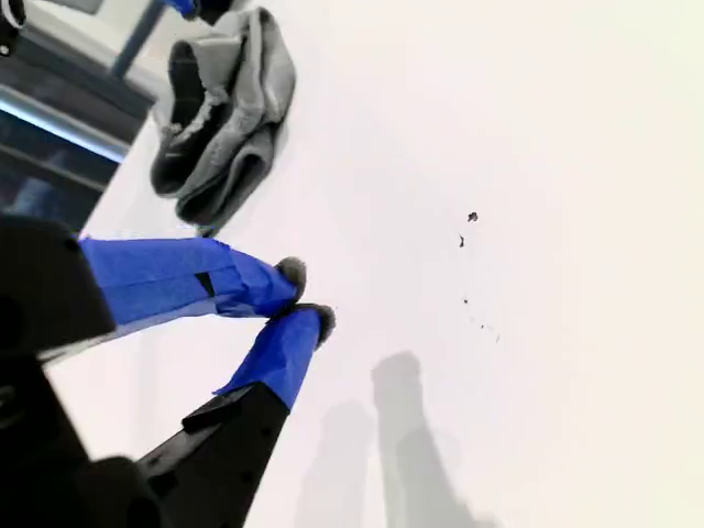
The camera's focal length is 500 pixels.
Operator: Need the closer of the point at 275,237 and the point at 629,184 to the camera.
Robot: the point at 629,184
Operator: distance camera the point at 479,277
Answer in m.
Robot: 0.157 m
Operator: Give me the depth of the point at 620,413. Answer in m.
Robot: 0.115 m
Operator: Check which of the point at 524,230 and the point at 564,347 is farther from the camera.
Robot: the point at 524,230
